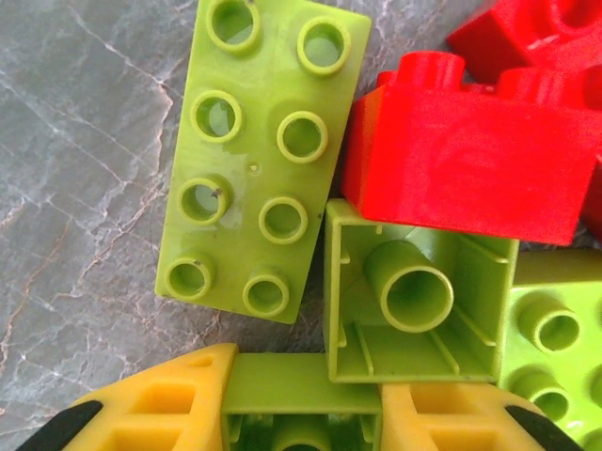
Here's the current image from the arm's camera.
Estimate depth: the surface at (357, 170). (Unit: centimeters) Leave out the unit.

6.3

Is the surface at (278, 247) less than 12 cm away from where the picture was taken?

yes

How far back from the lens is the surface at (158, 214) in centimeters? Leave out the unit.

8.5

